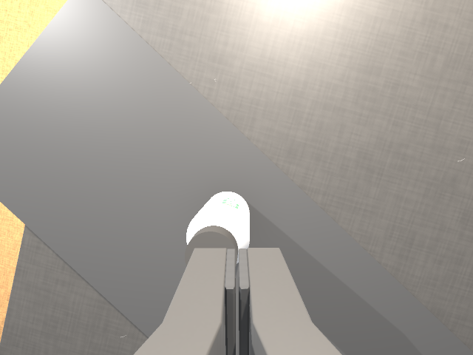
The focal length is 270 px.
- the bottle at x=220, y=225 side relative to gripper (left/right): Left
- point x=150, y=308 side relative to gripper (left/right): Left
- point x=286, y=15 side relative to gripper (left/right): Right
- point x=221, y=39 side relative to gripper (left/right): Left
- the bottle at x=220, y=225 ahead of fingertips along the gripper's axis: 86mm
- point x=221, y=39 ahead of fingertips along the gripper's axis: 211mm
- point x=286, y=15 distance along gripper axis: 211mm
